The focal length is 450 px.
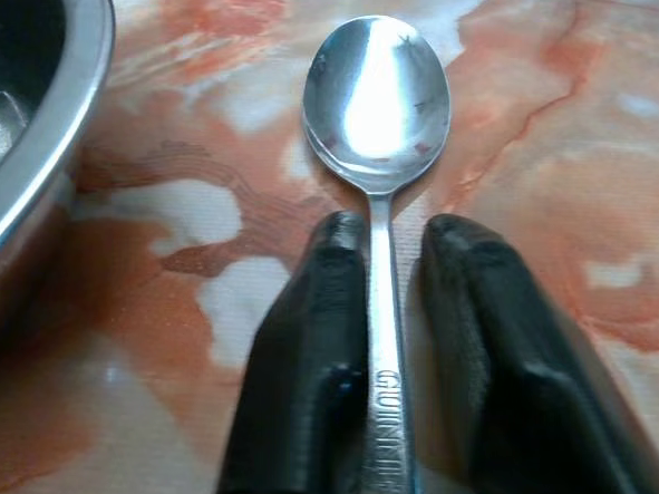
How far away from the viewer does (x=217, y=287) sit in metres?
0.10

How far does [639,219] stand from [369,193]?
0.228ft

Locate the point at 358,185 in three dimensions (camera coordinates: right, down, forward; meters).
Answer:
(0.008, -0.016, 0.121)

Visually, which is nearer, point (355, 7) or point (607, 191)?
point (607, 191)

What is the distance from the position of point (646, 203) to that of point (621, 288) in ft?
0.09

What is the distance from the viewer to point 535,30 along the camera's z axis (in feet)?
0.57

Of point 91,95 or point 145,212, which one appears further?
point 145,212

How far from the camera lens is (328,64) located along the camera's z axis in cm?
14.7

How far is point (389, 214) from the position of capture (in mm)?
115

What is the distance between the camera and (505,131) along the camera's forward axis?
13.6cm

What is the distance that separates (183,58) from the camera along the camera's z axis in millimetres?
159

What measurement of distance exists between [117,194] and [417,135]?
3.31 inches

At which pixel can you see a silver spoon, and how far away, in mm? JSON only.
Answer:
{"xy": [377, 88], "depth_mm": 137}

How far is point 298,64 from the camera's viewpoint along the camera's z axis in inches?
6.15

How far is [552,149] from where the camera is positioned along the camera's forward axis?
134mm

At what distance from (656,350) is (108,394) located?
114 mm

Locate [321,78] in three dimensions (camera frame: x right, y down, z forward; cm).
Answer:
(-0.3, -5.4, 14.5)

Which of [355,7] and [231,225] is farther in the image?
[355,7]
